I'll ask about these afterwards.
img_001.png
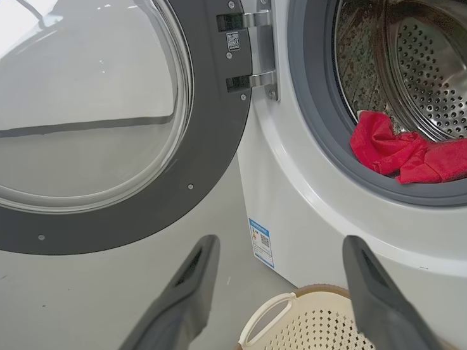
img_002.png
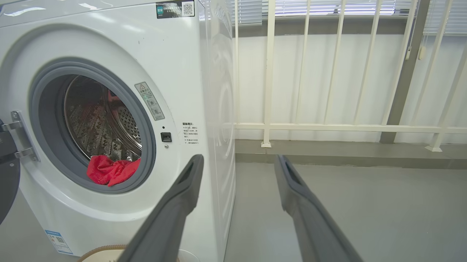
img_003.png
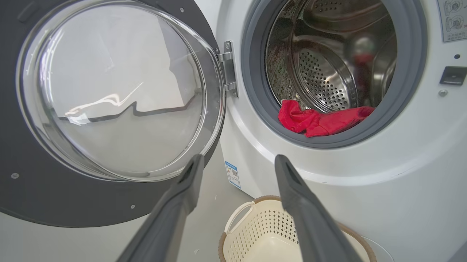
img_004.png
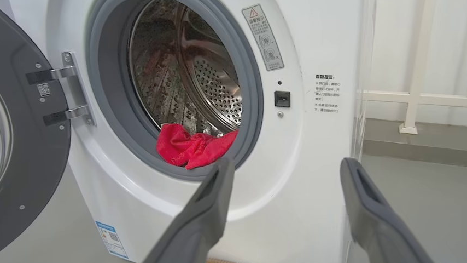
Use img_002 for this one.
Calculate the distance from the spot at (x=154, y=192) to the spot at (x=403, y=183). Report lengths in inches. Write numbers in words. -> forty-five inches
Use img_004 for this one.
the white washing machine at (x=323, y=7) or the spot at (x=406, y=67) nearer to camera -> the white washing machine at (x=323, y=7)
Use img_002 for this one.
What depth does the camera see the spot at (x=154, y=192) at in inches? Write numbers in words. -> eighteen inches
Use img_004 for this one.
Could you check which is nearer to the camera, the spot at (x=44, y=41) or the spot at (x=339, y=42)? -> the spot at (x=339, y=42)
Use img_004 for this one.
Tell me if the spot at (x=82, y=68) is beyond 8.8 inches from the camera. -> yep
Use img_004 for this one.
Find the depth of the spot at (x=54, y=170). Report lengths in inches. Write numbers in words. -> twenty inches
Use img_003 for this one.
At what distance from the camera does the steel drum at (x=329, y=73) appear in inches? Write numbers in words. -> twenty-four inches
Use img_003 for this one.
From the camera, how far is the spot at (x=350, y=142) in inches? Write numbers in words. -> thirteen inches
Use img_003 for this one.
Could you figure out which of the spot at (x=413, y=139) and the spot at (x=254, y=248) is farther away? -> the spot at (x=254, y=248)
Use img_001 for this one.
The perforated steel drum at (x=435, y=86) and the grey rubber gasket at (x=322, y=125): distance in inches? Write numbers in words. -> thirteen inches
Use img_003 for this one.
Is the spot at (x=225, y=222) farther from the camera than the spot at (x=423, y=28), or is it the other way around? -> the spot at (x=225, y=222)
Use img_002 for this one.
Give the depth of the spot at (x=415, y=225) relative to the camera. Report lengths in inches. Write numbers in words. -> twenty-five inches
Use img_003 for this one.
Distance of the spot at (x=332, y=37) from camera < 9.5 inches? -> nope
